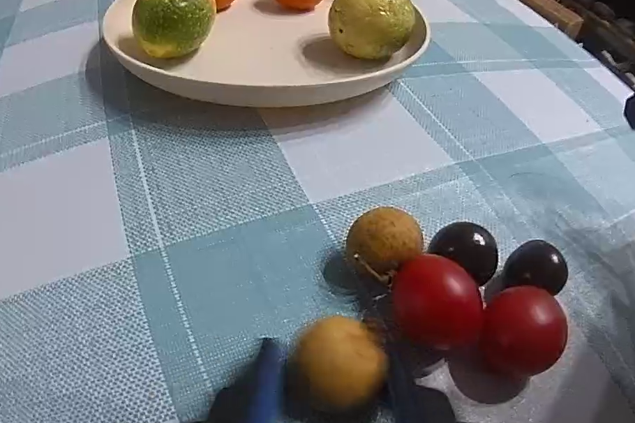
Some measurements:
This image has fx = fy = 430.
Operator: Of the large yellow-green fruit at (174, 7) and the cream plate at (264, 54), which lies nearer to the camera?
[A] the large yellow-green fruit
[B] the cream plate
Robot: A
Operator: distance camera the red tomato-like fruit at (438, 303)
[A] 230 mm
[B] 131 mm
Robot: B
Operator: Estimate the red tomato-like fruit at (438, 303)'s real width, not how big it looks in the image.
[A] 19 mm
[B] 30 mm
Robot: B
